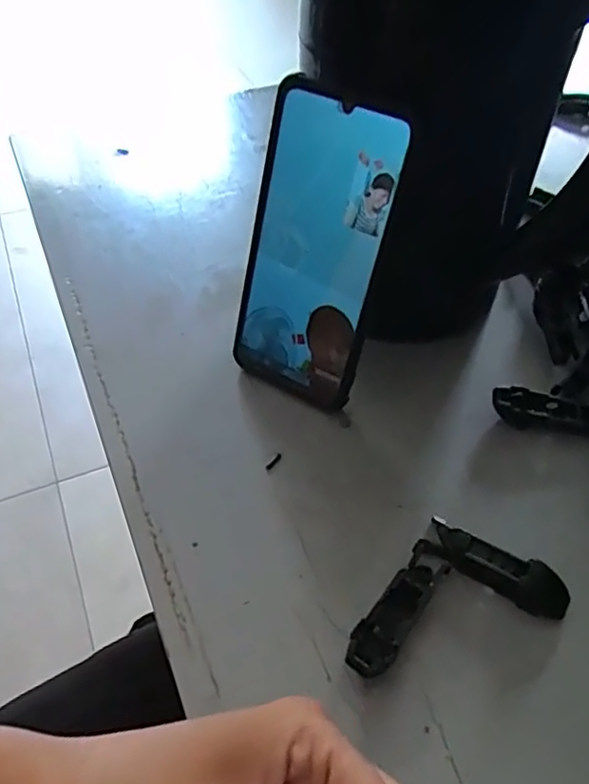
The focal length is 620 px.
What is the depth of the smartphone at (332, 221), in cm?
33.5
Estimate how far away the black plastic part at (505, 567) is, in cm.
30.4
